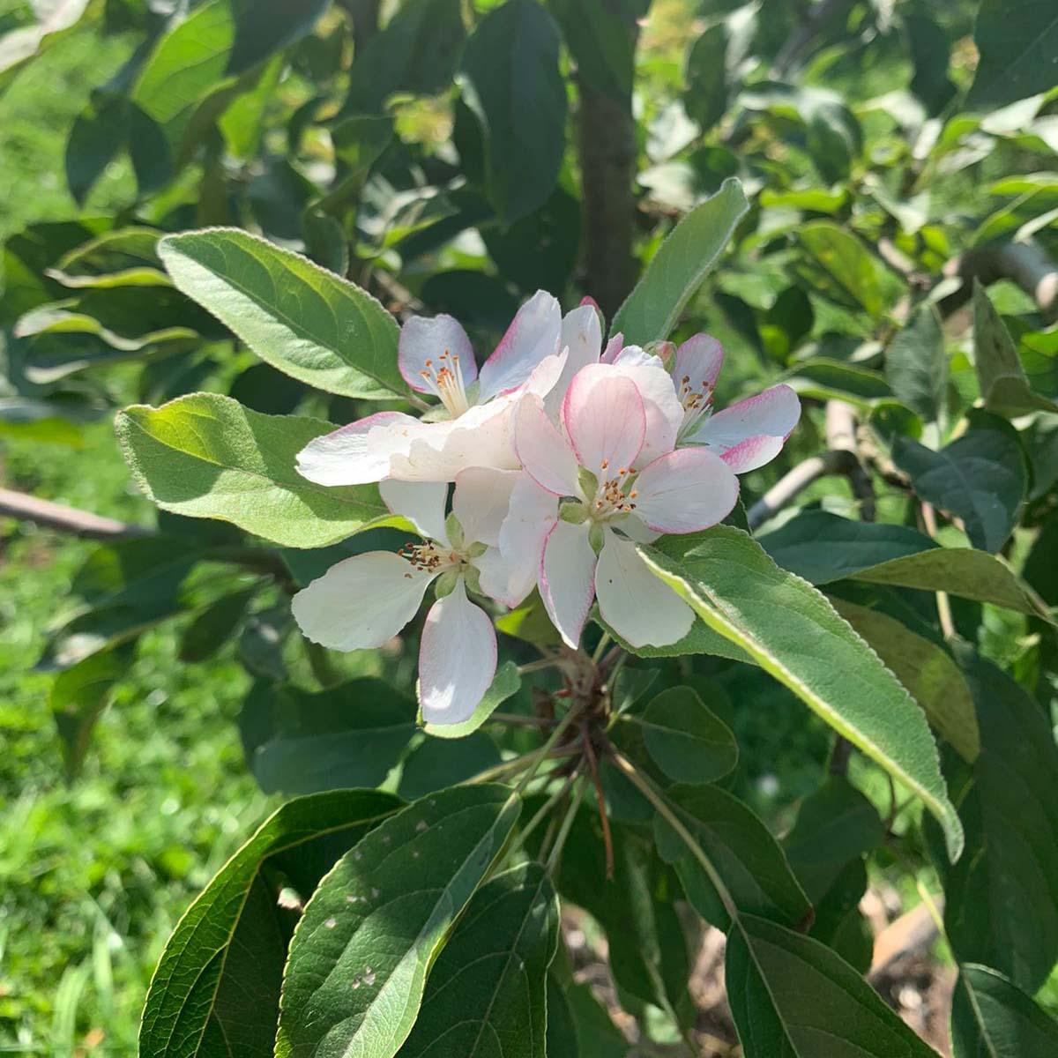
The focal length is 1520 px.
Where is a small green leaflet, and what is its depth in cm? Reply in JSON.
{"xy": [802, 665], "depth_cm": 22.1}
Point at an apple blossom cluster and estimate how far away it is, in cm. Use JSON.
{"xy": [534, 490], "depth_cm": 24.9}
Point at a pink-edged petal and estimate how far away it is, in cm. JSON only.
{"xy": [455, 658], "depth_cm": 26.6}
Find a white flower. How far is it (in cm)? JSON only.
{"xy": [614, 498], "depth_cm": 25.9}
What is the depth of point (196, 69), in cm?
36.3
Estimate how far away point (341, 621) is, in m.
0.27
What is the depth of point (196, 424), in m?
0.26
